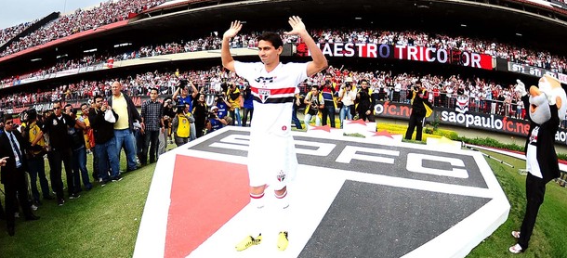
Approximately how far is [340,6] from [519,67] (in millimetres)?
15094

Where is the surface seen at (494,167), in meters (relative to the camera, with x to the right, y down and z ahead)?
(4.66, 0.85, 7.69)

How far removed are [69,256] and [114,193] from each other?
92.2 inches

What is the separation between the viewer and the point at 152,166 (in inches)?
335

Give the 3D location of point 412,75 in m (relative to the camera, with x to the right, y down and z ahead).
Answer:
(11.04, -4.58, 29.90)

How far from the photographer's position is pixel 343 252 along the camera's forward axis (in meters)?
4.17

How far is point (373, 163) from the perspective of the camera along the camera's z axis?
24.1 ft

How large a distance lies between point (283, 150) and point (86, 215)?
4.47 meters

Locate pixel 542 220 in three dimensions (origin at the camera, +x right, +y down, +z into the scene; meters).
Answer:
(4.19, 1.48, 5.65)

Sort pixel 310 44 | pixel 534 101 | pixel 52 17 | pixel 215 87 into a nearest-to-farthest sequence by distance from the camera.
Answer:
pixel 310 44 → pixel 534 101 → pixel 215 87 → pixel 52 17

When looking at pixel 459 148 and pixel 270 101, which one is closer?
pixel 270 101

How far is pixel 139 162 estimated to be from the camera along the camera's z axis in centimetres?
1002

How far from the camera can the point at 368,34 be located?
31205 millimetres

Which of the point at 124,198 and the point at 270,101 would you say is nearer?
the point at 270,101

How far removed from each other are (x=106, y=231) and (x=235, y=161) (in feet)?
9.51

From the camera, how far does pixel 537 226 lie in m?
5.31

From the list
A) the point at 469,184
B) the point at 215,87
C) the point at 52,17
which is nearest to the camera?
the point at 469,184

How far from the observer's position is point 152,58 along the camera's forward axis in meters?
38.3

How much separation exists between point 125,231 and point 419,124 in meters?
8.94

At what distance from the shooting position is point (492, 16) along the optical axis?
2925cm

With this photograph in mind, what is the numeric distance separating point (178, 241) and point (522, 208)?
17.8 ft

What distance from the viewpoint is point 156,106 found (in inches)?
366

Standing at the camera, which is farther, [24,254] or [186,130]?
[186,130]
